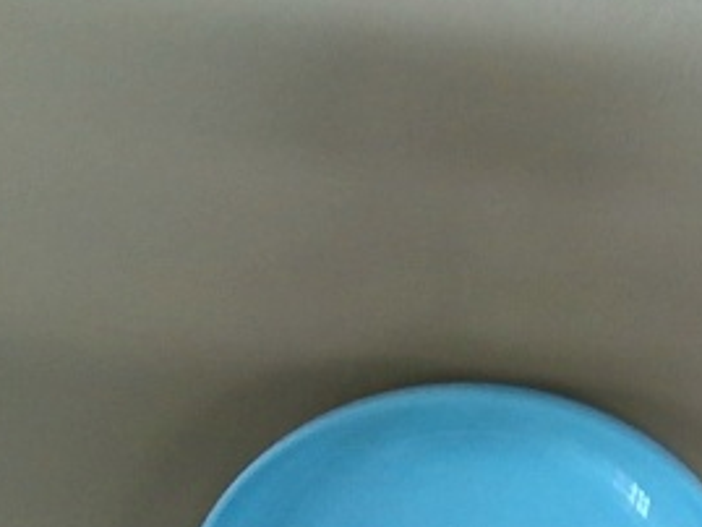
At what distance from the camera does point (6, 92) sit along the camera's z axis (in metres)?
0.324

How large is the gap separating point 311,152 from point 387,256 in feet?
0.129

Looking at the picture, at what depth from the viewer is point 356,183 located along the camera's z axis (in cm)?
31.6

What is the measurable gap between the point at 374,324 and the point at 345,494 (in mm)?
61

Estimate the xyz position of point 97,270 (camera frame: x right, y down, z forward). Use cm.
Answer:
(-8.0, 0.3, 33.7)

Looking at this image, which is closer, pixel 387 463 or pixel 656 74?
pixel 656 74

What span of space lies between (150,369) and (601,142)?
0.539 feet

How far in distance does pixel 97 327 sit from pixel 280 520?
8.8cm

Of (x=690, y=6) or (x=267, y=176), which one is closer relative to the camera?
(x=690, y=6)

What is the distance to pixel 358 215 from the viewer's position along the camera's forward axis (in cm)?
31.9

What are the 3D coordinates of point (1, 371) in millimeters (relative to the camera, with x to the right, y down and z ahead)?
(-116, 37, 353)

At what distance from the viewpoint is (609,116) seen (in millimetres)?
298

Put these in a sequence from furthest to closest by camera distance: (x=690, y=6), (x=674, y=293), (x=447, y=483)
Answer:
(x=447, y=483)
(x=674, y=293)
(x=690, y=6)

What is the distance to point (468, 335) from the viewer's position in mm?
324

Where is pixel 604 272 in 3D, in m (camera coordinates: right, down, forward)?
(0.079, 0.003, 0.312)

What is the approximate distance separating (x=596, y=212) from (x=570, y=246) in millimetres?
13

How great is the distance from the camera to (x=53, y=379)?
351 mm

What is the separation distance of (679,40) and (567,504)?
15.3 cm

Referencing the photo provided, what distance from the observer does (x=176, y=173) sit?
32.4cm

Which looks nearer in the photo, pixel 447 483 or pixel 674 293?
pixel 674 293

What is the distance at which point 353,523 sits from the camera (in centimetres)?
34.5

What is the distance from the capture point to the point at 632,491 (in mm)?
324

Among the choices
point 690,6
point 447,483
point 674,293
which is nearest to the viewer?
point 690,6
